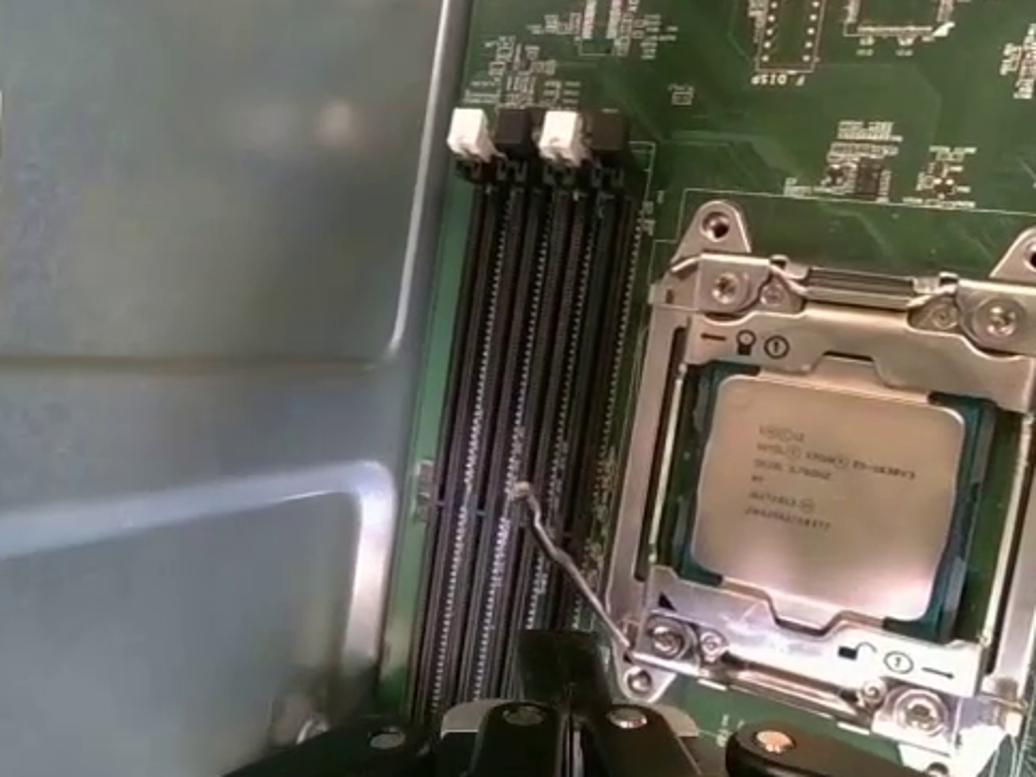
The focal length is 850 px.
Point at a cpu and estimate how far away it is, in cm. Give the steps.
Location: (831, 495)
Edges: (810, 604), (842, 384)
Span in pixels = sqrt((842 - 810)^2 + (604 - 384)^2) = 222 px
Physical span ≈ 4.0 cm
Depth = focal length * physical span / span in pixels = 850 * 4.0 / 222 = 15.3 cm
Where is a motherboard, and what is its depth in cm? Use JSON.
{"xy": [921, 90], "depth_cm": 15.0}
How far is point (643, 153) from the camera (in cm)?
17.2
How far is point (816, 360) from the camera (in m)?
0.152
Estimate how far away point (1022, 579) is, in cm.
14.4
